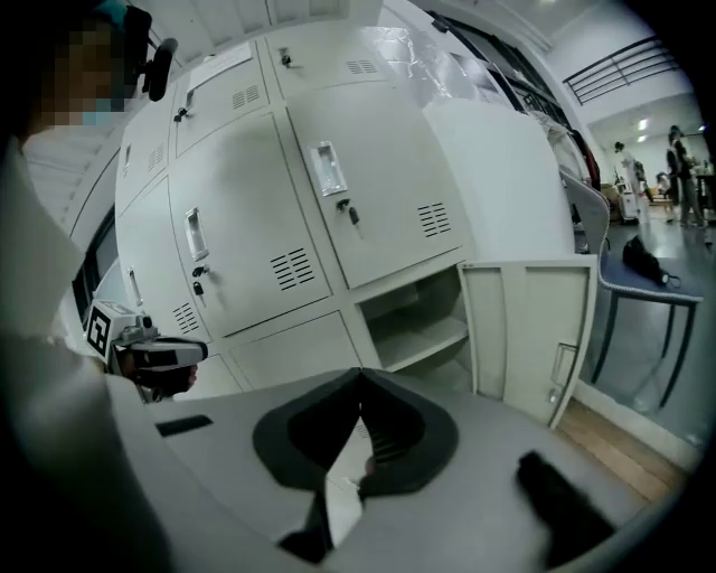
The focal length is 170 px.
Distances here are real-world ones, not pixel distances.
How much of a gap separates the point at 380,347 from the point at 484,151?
585 millimetres

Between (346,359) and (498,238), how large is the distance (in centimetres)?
43.1

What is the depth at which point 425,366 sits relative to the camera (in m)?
0.619

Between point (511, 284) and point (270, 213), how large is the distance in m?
0.461

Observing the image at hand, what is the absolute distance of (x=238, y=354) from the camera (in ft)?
0.997

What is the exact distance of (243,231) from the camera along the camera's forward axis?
0.894 feet

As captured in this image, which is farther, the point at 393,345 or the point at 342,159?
the point at 393,345

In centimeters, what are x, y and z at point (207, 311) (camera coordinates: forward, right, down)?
(28.2, -31.9, 5.4)

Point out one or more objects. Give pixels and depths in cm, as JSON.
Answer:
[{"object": "shelf", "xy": [431, 332], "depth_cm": 49.4}]

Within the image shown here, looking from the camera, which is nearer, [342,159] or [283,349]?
[342,159]

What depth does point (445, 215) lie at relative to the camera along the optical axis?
12.35 inches

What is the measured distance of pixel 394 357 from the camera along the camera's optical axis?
1.475ft

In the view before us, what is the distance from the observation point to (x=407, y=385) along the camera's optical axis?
80mm

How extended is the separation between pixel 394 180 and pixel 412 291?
551 mm

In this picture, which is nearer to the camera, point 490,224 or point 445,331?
point 490,224

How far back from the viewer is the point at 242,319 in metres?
0.294

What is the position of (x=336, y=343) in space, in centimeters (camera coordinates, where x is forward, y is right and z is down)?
(32.6, -4.7, 11.4)

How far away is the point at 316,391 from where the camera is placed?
7.3 centimetres
